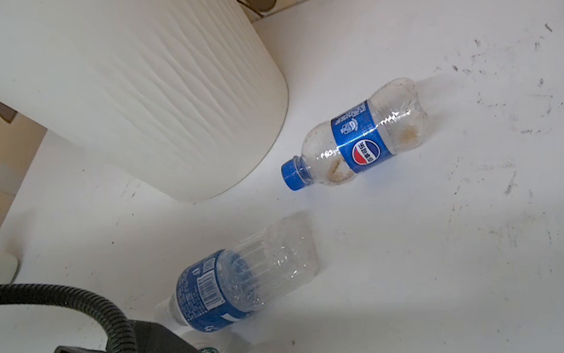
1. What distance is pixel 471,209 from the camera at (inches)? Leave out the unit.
12.7
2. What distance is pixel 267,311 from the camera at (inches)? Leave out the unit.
15.4
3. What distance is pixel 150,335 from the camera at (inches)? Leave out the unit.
9.7
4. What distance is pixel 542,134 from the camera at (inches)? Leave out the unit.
12.5
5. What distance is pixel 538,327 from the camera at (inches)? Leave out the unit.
9.9
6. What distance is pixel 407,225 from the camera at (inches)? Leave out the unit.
13.8
